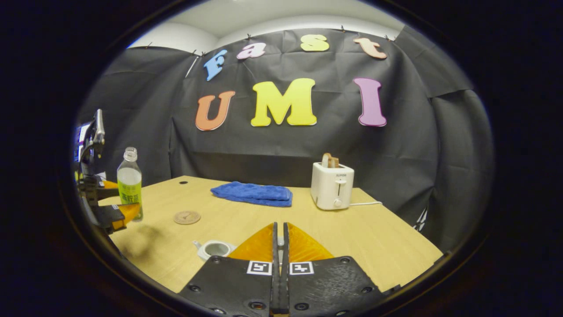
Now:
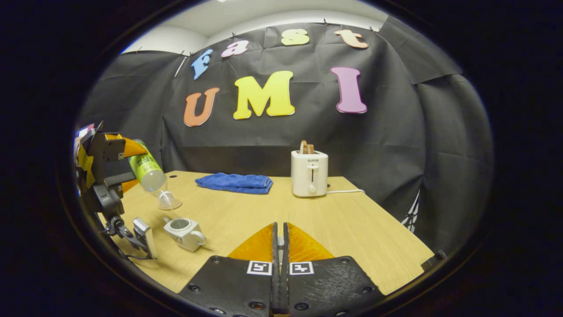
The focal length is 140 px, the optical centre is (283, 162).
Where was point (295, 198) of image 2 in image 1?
[319, 211]
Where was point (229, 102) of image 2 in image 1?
[246, 108]
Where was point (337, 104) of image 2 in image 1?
[359, 116]
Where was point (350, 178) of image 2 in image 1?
[366, 190]
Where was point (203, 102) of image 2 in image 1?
[218, 105]
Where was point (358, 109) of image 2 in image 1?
[378, 123]
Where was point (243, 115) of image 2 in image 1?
[262, 122]
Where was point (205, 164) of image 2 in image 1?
[218, 171]
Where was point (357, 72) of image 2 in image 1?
[378, 84]
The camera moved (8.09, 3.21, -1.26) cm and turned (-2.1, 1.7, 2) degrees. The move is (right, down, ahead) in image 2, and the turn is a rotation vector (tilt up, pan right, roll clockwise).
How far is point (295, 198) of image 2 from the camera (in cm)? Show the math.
In image 1: (319, 211)
Lens distortion: too large to triangulate
Depth ≈ 48.3 cm
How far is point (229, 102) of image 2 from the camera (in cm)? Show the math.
In image 1: (246, 108)
Lens distortion: too large to triangulate
Depth ≈ 75.2 cm
